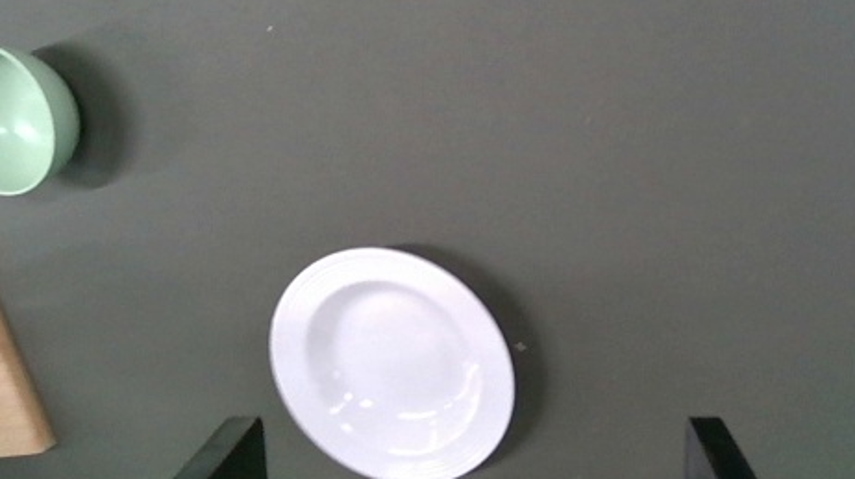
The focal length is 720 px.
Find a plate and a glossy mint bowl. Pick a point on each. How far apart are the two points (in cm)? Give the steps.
Plate: at (395, 376), depth ≈ 62.8 cm
Glossy mint bowl: at (4, 117), depth ≈ 65.4 cm
Difference across the image ≈ 43.2 cm
Depth difference = 65.4 − 62.8 = 2.6 cm
Straight-line distance = √(difference across the image² + depth difference²) = √(43.2² + 2.6²) = 43.3 cm
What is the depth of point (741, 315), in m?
0.546
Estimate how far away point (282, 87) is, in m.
0.599
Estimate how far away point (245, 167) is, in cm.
62.8
